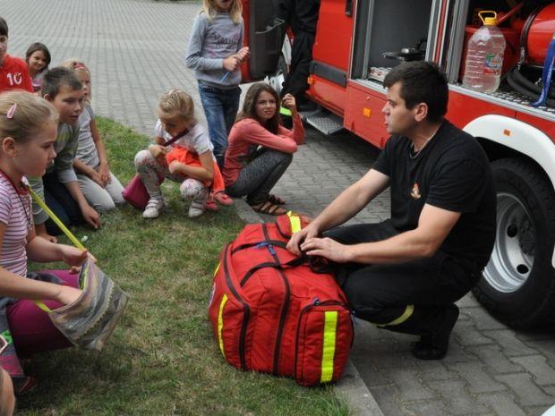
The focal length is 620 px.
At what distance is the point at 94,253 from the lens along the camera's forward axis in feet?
12.8

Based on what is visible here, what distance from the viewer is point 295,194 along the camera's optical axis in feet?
17.8

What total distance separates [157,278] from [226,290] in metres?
0.99

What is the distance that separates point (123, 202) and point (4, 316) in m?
2.39

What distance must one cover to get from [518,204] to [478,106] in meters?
0.61

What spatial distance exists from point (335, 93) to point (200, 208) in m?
2.22

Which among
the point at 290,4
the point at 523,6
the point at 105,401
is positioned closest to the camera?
the point at 105,401

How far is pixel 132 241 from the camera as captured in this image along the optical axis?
13.5ft

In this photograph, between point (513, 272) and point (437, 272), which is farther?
point (513, 272)

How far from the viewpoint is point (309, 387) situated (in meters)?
2.73

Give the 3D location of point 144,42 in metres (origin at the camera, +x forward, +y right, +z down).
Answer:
(15.61, -3.35, -4.18)

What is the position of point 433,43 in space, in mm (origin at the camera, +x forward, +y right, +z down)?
(3998, 1008, -1063)

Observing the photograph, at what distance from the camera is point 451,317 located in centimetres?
300

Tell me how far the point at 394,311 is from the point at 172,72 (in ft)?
31.3

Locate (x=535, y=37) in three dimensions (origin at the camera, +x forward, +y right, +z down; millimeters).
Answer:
(3524, 1469, -973)

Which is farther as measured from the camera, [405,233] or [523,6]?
[523,6]

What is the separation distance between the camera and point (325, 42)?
629 centimetres

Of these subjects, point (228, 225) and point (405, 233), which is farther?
point (228, 225)

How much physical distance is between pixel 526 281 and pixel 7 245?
2.51m

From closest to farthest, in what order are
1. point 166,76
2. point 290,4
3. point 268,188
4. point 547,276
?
point 547,276 → point 268,188 → point 290,4 → point 166,76

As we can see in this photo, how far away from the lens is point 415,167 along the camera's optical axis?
2944 mm

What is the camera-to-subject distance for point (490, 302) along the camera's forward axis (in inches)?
137

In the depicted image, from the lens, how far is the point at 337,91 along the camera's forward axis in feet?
19.8
